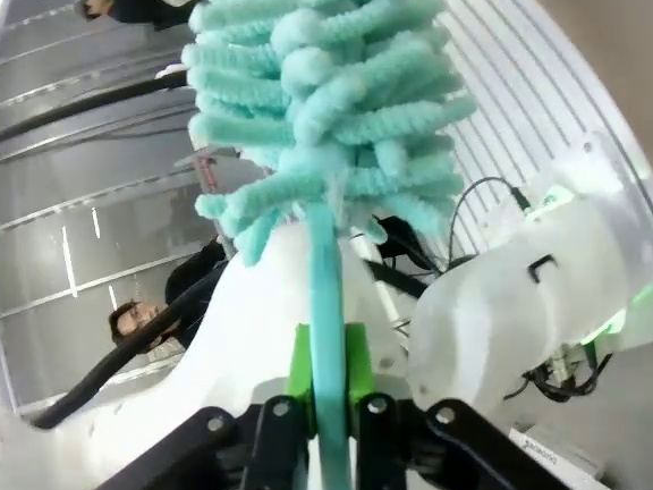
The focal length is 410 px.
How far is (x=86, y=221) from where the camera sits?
250.8 centimetres

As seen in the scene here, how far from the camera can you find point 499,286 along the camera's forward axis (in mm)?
298

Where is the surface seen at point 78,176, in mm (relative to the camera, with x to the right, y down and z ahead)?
(-1827, -514, 2612)

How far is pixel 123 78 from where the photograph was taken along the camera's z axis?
10.013 feet

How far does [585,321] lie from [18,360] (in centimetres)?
279.6

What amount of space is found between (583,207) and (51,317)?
276.1cm

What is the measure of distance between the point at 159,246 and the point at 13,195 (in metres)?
1.230

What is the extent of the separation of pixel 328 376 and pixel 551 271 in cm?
27.2

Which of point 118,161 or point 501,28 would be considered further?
point 118,161

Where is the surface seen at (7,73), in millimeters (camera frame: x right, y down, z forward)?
(-2846, -1558, 2621)

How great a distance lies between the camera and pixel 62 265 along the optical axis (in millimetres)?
2327

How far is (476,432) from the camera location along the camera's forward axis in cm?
8.8

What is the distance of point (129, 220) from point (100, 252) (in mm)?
315

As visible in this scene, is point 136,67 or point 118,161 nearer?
point 118,161

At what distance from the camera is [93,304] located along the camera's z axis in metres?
2.334

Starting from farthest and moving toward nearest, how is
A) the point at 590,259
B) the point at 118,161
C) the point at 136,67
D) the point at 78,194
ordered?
the point at 136,67
the point at 118,161
the point at 78,194
the point at 590,259

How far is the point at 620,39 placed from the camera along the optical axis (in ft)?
0.663

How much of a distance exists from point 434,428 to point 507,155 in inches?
19.55

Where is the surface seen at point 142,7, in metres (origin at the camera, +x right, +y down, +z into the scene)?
(-1.201, -1.570, 2.181)

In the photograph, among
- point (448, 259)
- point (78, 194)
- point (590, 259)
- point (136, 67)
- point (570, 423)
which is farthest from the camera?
point (136, 67)

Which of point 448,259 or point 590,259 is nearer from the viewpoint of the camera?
point 590,259

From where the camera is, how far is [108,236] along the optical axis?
2536 mm

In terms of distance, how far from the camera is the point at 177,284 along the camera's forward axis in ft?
5.481
